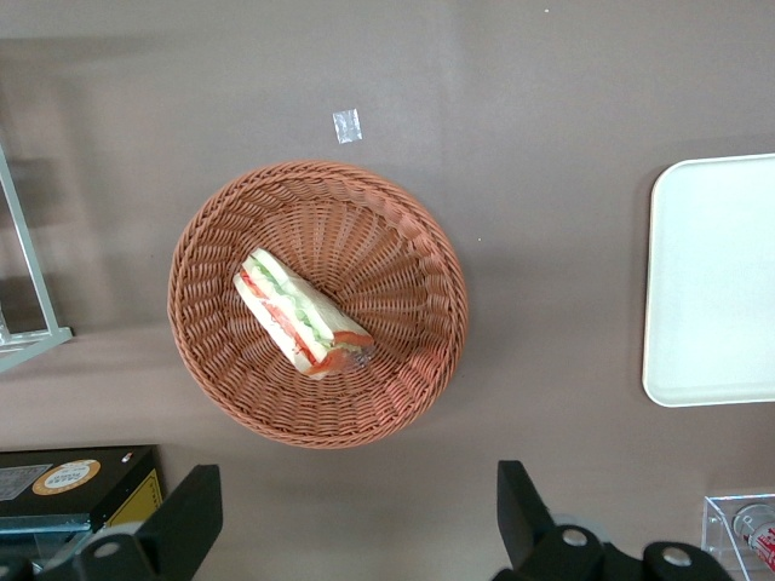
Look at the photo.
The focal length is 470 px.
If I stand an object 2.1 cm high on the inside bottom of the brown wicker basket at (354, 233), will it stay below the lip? yep
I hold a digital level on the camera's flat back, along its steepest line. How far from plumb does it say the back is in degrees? 77
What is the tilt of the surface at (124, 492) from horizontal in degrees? 88
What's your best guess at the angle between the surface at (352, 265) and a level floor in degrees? 0
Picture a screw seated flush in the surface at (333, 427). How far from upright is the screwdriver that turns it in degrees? 57
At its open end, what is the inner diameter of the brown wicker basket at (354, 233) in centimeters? 27.5
